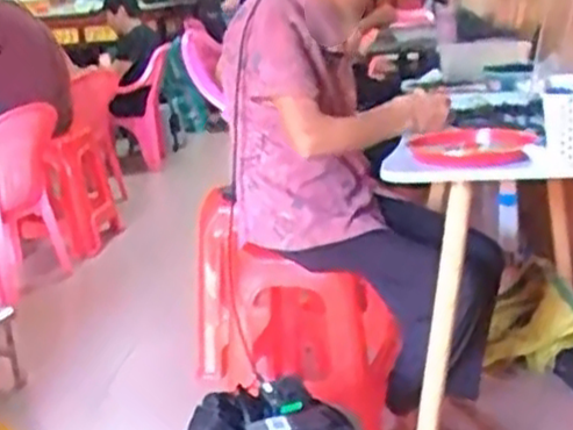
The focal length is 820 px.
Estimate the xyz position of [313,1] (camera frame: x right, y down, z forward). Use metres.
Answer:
(0.052, -0.416, 1.596)

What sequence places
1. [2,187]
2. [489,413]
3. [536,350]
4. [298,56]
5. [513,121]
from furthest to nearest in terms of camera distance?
[2,187], [536,350], [489,413], [513,121], [298,56]

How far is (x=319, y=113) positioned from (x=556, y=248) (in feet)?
3.337

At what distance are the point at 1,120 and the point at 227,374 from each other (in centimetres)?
120.7

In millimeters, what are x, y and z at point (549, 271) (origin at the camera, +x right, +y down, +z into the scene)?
(776, 167, 2391)

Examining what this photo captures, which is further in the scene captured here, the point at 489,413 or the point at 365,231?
the point at 489,413

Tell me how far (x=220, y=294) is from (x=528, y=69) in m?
1.031

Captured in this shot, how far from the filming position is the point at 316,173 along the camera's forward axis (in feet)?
5.412

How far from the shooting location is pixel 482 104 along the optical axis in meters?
2.008

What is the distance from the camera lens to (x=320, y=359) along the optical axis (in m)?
2.049

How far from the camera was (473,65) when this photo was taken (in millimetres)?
2739

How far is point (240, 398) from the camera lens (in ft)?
4.617

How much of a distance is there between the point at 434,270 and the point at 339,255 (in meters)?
0.221

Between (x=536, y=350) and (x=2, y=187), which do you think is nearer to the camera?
(x=536, y=350)

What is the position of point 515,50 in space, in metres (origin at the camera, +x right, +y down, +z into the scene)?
(0.710, -0.510, 2.512)

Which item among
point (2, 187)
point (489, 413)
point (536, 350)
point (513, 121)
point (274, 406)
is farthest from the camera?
point (2, 187)

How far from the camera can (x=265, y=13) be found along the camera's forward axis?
1.635m

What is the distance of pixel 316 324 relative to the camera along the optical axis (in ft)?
6.916

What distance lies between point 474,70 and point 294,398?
1.609 metres

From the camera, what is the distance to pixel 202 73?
2.439 m

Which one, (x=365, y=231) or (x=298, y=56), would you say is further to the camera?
(x=365, y=231)

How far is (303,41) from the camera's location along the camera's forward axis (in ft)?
5.284

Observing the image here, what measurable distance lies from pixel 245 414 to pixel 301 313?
0.763 m
